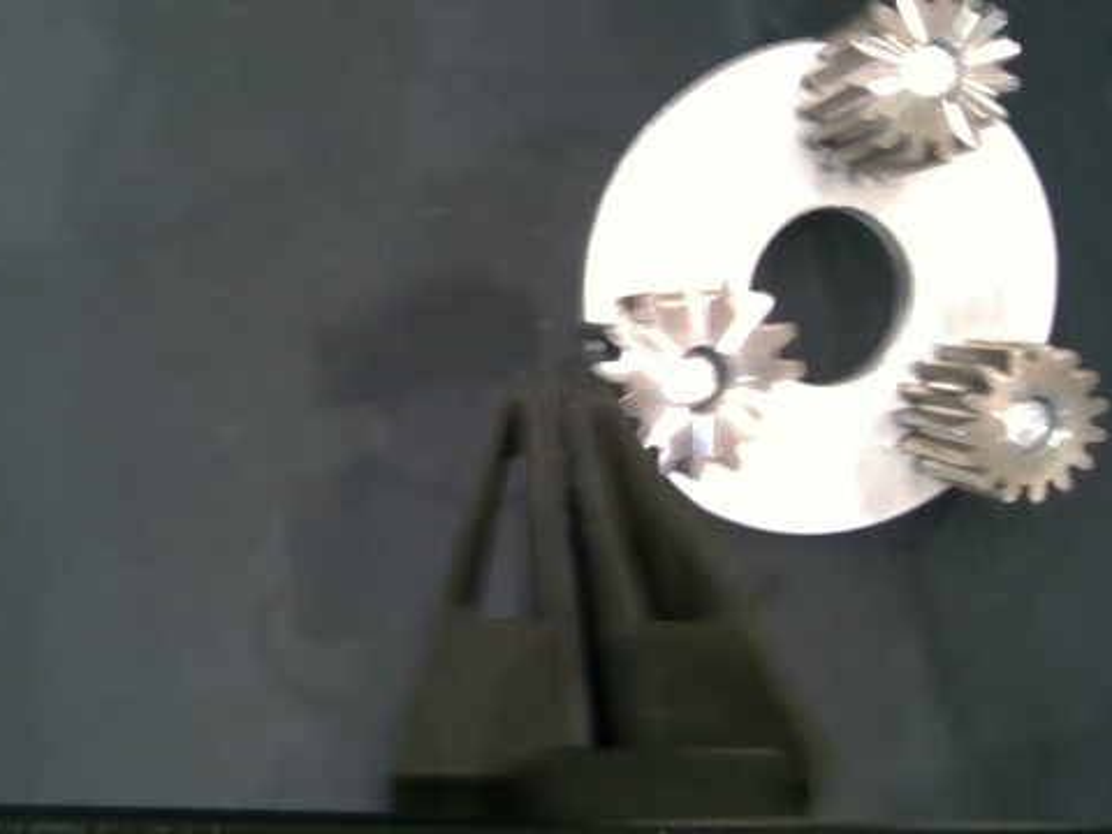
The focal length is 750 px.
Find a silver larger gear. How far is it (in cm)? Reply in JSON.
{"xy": [1001, 415], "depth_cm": 19.1}
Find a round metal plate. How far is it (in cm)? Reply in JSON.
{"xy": [723, 177], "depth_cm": 19.8}
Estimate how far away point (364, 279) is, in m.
0.20
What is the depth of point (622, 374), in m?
0.20
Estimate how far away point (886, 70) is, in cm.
17.7
